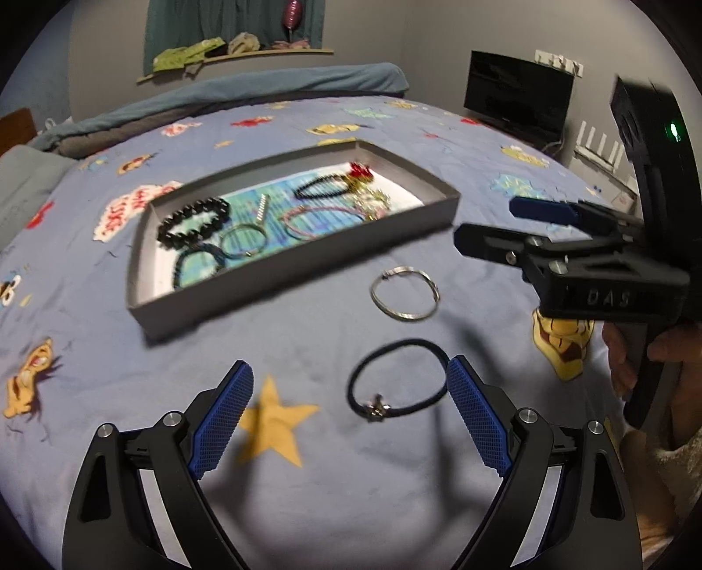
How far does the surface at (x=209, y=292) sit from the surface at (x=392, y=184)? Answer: Approx. 244mm
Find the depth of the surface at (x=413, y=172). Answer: Approx. 281mm
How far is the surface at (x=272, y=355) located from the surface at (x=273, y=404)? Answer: Approx. 30mm
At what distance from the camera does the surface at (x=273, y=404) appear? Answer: Approx. 132mm
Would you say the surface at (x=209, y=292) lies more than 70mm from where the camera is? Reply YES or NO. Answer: YES
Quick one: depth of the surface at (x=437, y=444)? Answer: Approx. 119mm
